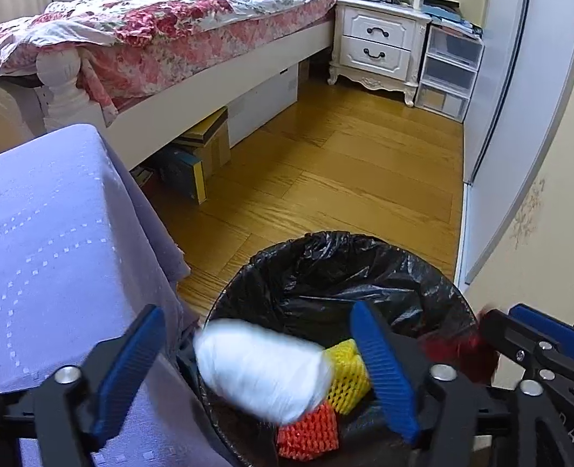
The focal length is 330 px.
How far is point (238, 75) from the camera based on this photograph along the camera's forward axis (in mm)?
1057

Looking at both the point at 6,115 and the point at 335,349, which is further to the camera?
the point at 6,115

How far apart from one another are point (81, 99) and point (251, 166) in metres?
0.748

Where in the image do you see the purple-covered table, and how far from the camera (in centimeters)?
[38,239], 16.6 centimeters

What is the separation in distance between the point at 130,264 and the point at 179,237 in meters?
0.790

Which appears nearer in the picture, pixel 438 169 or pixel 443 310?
pixel 443 310

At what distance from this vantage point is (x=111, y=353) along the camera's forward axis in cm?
8.0

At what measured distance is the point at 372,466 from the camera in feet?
0.792

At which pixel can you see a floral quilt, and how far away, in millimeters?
(167, 18), 642 millimeters

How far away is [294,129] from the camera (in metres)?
1.431

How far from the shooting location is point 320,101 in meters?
1.658

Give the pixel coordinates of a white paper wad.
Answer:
[264, 369]

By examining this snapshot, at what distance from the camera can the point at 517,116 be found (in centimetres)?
75.9

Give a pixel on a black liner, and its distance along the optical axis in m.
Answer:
(361, 261), 0.354 m

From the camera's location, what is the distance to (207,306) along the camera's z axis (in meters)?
0.809

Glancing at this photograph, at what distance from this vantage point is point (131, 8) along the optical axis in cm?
63.5

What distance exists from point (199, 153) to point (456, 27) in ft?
4.849

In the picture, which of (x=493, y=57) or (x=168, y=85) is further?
(x=493, y=57)

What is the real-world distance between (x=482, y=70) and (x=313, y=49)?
0.910 meters

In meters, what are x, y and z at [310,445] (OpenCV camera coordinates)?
(0.028, 0.207, 0.276)

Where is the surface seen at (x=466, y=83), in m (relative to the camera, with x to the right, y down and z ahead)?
(1.034, -0.823, 1.523)

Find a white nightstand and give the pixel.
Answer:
(383, 45)
